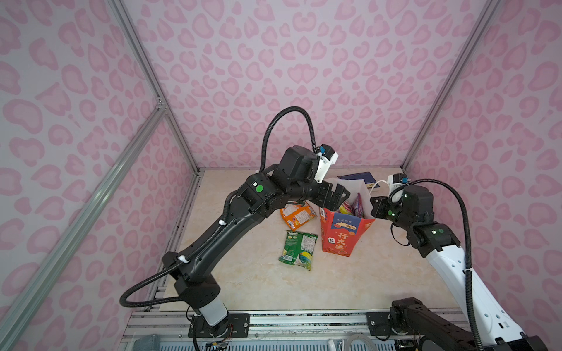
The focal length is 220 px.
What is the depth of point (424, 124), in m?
1.050
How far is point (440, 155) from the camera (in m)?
1.000
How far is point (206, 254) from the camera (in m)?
0.410
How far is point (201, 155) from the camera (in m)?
1.190
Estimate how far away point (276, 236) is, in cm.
96.5
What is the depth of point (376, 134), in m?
1.105
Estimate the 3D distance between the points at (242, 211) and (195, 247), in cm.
11.3
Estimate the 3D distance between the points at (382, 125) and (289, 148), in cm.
80.1
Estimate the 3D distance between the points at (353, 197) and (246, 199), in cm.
60.0
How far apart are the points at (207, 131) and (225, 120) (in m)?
0.120
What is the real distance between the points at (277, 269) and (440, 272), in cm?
55.9
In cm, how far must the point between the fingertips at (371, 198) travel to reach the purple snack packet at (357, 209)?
9.3
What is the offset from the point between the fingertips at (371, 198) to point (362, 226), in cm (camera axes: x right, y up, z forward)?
-3.8, -9.4, -2.3
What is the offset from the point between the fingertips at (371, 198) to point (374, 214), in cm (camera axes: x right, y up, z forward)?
-2.7, -4.4, -9.8
